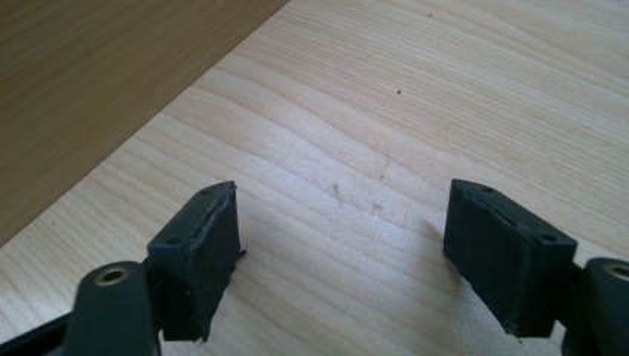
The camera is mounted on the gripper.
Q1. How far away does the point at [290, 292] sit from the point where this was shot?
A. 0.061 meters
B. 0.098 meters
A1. B. 0.098 meters

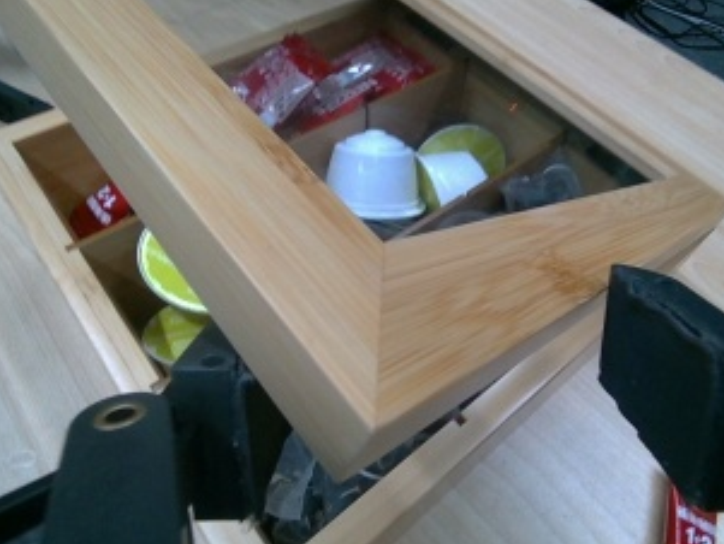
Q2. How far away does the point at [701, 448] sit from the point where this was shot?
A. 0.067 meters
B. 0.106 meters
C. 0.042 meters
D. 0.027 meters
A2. A. 0.067 meters

